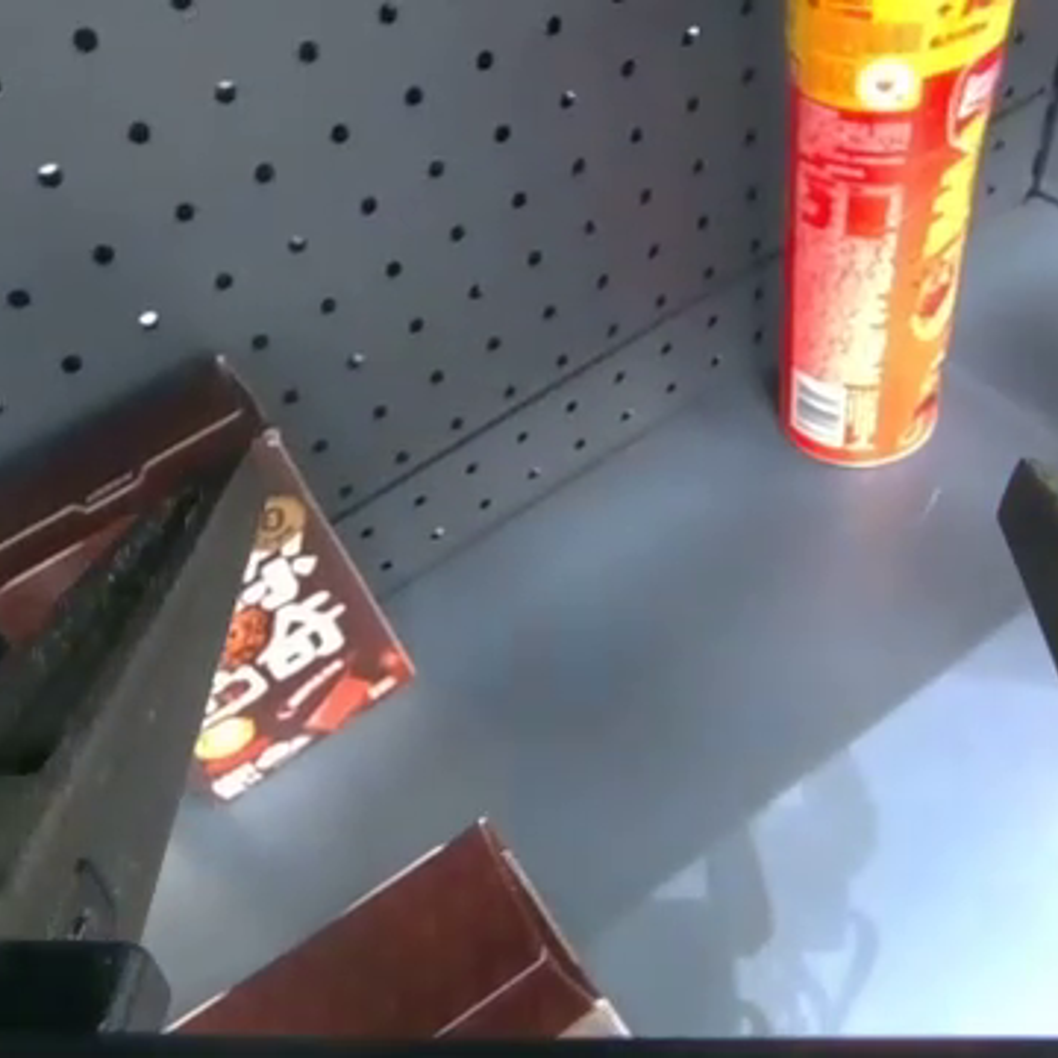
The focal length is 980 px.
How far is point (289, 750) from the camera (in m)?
0.365
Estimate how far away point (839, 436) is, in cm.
39.4
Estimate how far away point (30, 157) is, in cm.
24.0
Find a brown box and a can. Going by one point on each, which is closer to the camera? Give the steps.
Brown box: at (442, 959), depth ≈ 16.8 cm
Can: at (891, 57), depth ≈ 27.2 cm
Comparison: 16.8 < 27.2
Answer: brown box
